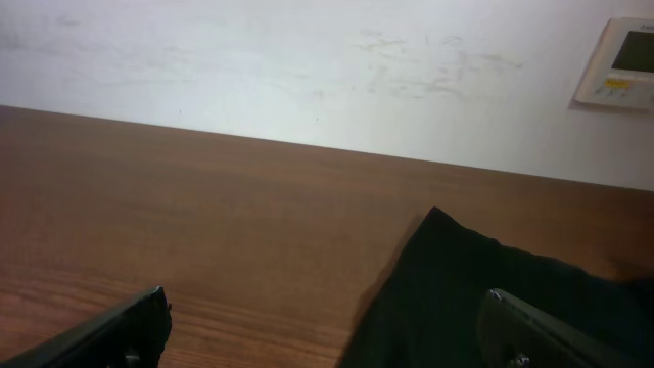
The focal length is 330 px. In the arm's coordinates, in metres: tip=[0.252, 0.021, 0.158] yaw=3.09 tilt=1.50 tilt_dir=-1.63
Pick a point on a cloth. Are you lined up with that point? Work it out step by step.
Cloth: pixel (416, 331)
Going straight down, the gripper lands: below the image
Offset right in the image ≈ 0.089 m
Offset up in the image ≈ 0.115 m
Image right, in the arm's axes = (cos(yaw), sin(yaw)) = (cos(3.09), sin(3.09)) = (-0.999, 0.052)
Image up, in the arm's axes = (-sin(yaw), cos(yaw)) = (-0.052, -0.999)
Move = offset right × image right + offset up × image up = 0.089 × (-0.999, 0.052) + 0.115 × (-0.052, -0.999) = (-0.095, -0.110) m
Target = tip + move = (0.252, 0.021) + (-0.095, -0.110) = (0.157, -0.089) m
Distance to move = √((-0.095)² + (-0.110)²) = 0.145 m
Lined up (within 0.02 m)? 0.145 ≥ 0.02, so no
